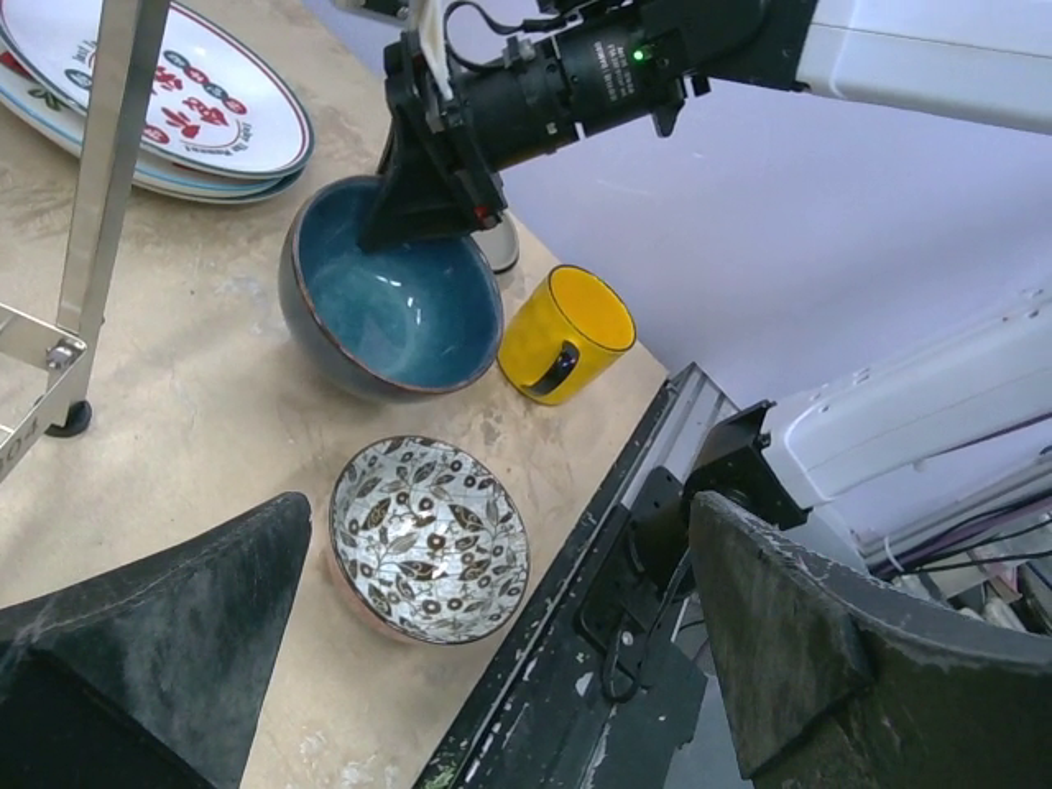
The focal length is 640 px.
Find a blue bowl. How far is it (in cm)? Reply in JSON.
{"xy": [400, 324], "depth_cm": 43.5}
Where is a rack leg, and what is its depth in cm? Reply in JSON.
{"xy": [129, 97], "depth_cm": 19.9}
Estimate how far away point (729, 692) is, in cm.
11.9
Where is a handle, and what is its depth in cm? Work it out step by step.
Position in the image: (567, 357)
Opposite edges: (536, 394), (575, 347)
Span in pixels = sqrt((575 - 536)^2 + (394 - 347)^2) = 61 px
Physical span: about 4.8 cm
Distance = focal length * physical span / span in pixels = 640 * 4.8 / 61 = 50.4 cm
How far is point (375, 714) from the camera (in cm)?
32.4
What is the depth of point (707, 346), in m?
0.713
